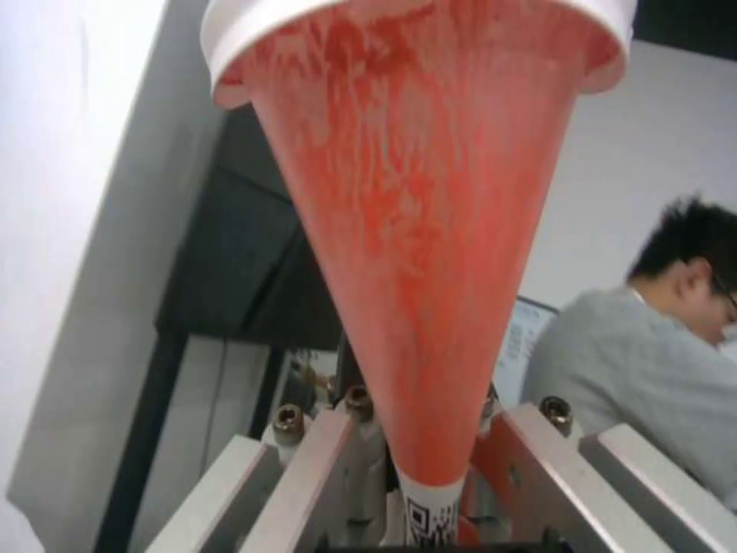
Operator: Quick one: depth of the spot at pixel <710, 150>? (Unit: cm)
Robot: 232.8
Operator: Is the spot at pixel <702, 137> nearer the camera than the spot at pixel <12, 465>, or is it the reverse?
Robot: spot at pixel <12, 465>
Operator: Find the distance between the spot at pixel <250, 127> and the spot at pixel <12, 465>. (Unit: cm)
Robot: 53.3
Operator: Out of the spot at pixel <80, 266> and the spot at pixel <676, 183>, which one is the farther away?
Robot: spot at pixel <676, 183>
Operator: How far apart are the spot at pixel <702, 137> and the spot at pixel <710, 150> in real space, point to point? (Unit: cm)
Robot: 7.6
